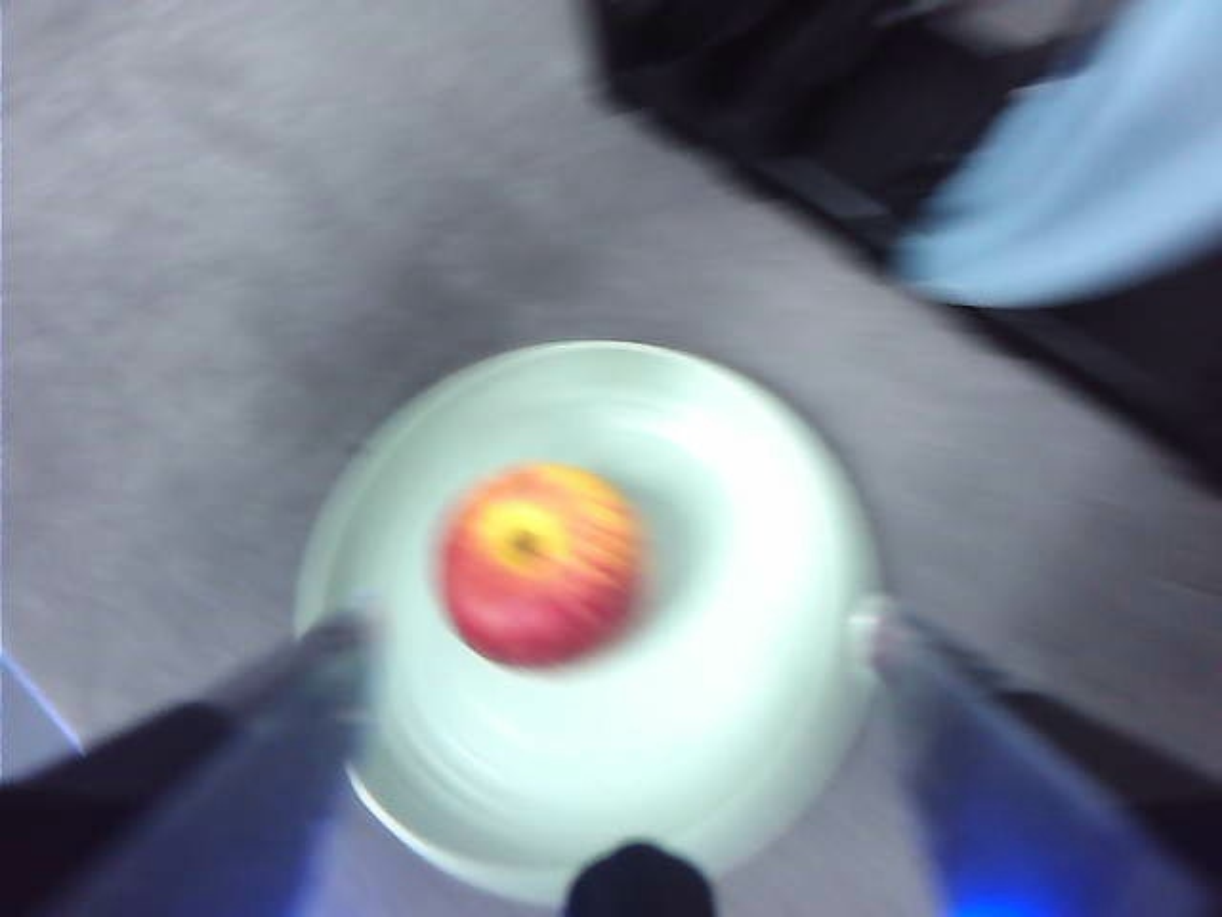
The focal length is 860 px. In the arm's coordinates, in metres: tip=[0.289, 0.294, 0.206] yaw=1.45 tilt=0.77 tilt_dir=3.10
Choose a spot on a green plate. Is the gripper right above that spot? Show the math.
Green plate: pixel (694, 736)
Going straight down, the gripper lands at: (659, 734)
Gap right in the image ≈ 0.012 m
Gap up in the image ≈ -0.001 m
Image right, in the arm's axes = (cos(yaw), sin(yaw)) = (cos(1.45), sin(1.45)) = (0.121, 0.993)
Image up, in the arm's axes = (-sin(yaw), cos(yaw)) = (-0.993, 0.121)
Move = gap right × image right + gap up × image up = 0.012 × (0.121, 0.993) + (-0.001) × (-0.993, 0.121) = (0.002, 0.012) m
New position = tip + move = (0.289, 0.294) + (0.002, 0.012) = (0.291, 0.306) m
Length of the move = √(0.002² + 0.012²) = 0.012 m
Lined up (within 0.02 m)? 0.012 < 0.02, so yes
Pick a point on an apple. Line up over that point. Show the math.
Apple: pixel (541, 545)
Going straight down, the gripper lands at: (659, 734)
Gap right in the image ≈ -0.034 m
Gap up in the image ≈ 0.049 m
Image right, in the arm's axes = (cos(yaw), sin(yaw)) = (cos(1.45), sin(1.45)) = (0.121, 0.993)
Image up, in the arm's axes = (-sin(yaw), cos(yaw)) = (-0.993, 0.121)
Move = gap right × image right + gap up × image up = -0.034 × (0.121, 0.993) + 0.049 × (-0.993, 0.121) = (-0.053, -0.028) m
New position = tip + move = (0.289, 0.294) + (-0.053, -0.028) = (0.236, 0.266) m
Length of the move = √((-0.053)² + (-0.028)²) = 0.060 m
Lined up to begin with (within 0.02 m)? 0.060 ≥ 0.02, so no
